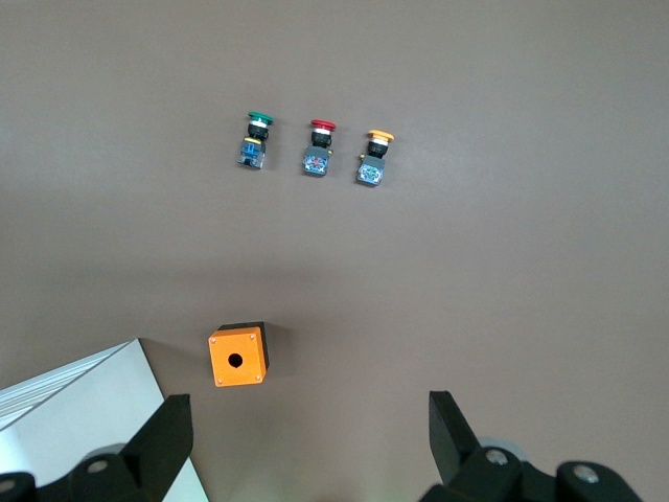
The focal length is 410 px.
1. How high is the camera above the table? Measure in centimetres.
approximately 63.9cm
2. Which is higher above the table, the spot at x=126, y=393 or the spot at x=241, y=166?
the spot at x=126, y=393
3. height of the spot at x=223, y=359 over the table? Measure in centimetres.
approximately 6.3cm
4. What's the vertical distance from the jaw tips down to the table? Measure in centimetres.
approximately 48.4cm
